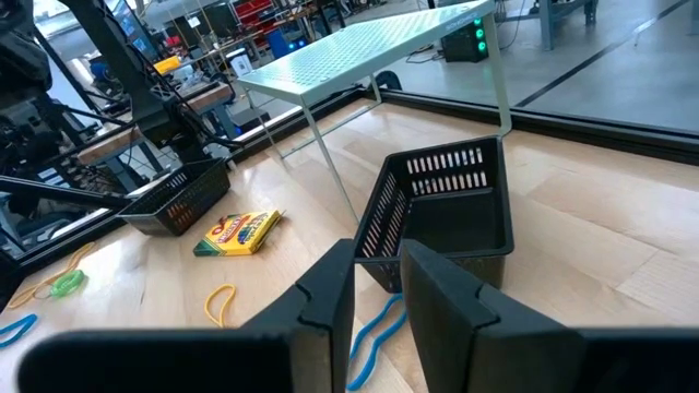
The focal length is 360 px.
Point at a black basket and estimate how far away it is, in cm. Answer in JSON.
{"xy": [173, 205], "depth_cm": 51.6}
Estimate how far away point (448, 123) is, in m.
0.51
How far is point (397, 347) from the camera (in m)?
0.25
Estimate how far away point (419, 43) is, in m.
0.34
